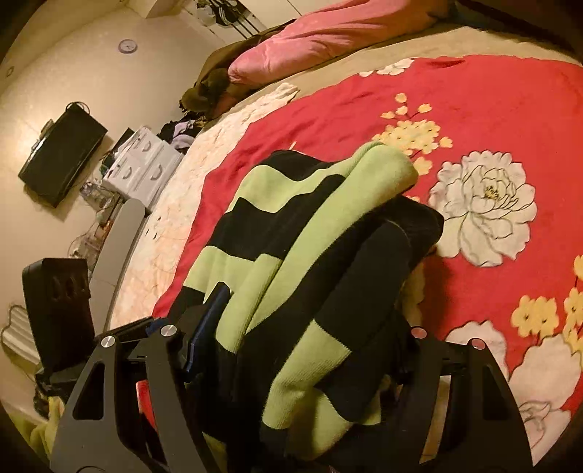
3D dist the surface at (147, 110) to the surface at (480, 238) - 2437 mm.
depth of the surface at (163, 169) - 1482 mm.
depth difference (the surface at (222, 50) farther than the surface at (480, 238)) - 620 mm.
